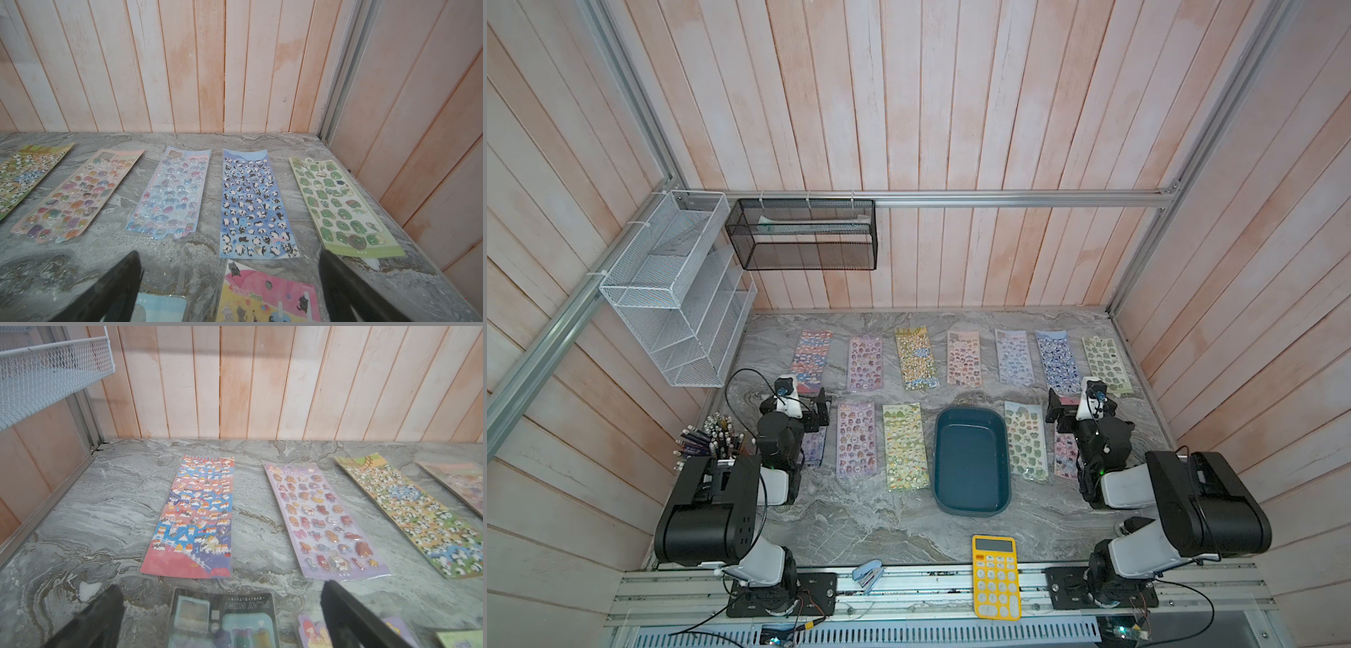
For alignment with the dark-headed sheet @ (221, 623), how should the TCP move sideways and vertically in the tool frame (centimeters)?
Left 0.1 cm and down 10.0 cm.
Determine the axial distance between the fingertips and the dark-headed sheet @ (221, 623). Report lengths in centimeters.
4.2 cm.
